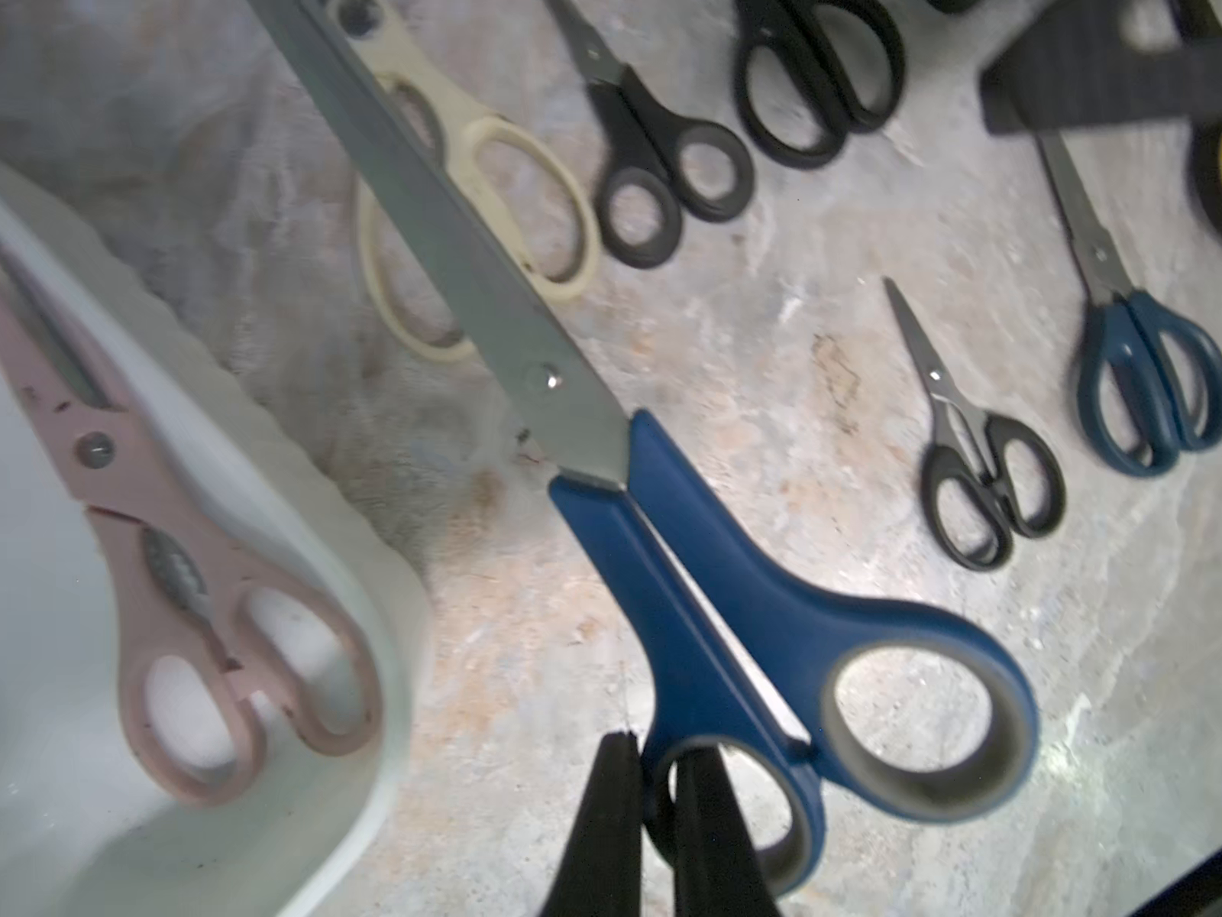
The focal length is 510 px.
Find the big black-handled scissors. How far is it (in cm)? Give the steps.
Pixel: (822, 74)
Endpoints: (735, 84), (903, 84)
Size in pixels = 903 - 735 = 168 px
Physical size ≈ 6.8 cm
Distance = focal length * physical size / size in pixels = 510 * 6.8 / 168 = 20.6 cm
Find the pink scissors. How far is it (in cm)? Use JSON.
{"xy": [79, 403], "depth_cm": 16.7}
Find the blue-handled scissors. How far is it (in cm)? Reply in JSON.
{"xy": [628, 488], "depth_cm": 9.0}
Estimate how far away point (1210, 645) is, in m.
0.225
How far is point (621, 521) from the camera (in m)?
0.089
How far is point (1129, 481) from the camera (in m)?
0.222
